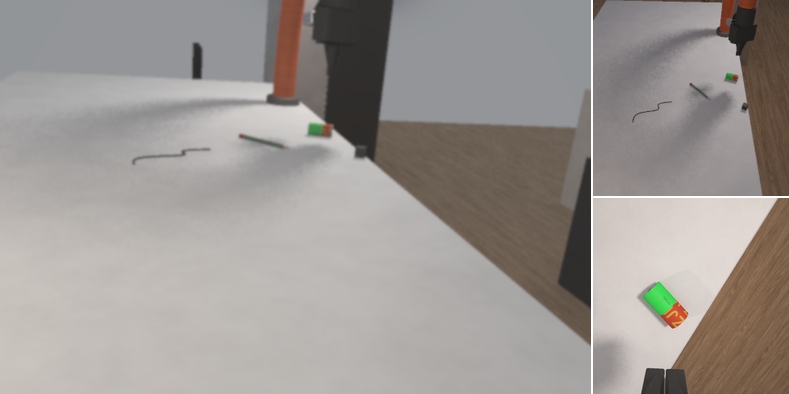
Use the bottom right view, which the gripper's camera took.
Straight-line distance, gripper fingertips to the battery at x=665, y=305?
4.0 inches
